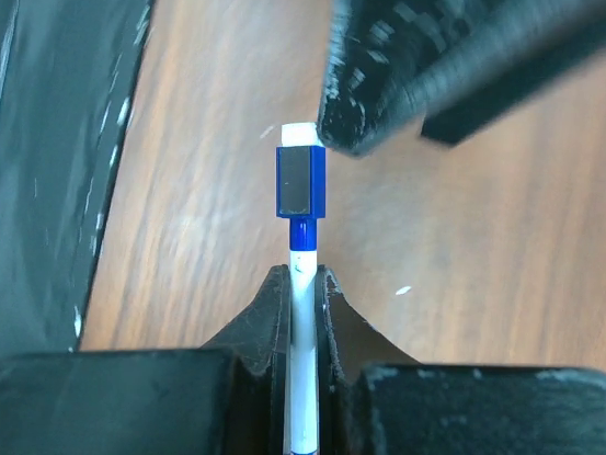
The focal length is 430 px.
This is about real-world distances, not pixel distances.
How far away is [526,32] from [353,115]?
0.034 meters

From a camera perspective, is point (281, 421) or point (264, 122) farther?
point (264, 122)

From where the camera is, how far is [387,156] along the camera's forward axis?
0.227 meters

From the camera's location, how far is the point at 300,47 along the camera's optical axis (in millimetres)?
222

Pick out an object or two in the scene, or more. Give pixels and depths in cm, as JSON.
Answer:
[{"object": "marker", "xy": [301, 394], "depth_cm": 12.7}]

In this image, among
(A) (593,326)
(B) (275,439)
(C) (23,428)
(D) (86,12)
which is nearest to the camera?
(C) (23,428)

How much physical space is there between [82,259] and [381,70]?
0.198 metres

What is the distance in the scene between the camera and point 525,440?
0.030 meters

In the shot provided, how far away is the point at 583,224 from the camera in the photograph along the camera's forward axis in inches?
9.17

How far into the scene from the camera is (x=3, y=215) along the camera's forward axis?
0.218m

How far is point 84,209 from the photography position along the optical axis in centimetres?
22.2

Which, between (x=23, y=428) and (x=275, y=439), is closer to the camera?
(x=23, y=428)

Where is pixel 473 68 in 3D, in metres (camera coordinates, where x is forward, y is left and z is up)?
(0.071, -0.029, 0.027)

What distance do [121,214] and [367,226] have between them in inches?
5.10

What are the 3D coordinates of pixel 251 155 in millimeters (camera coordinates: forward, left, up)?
(225, 27, 38)

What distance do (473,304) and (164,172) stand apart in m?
0.180

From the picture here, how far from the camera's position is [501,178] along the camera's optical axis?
0.230 m

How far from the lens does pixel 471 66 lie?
0.233ft
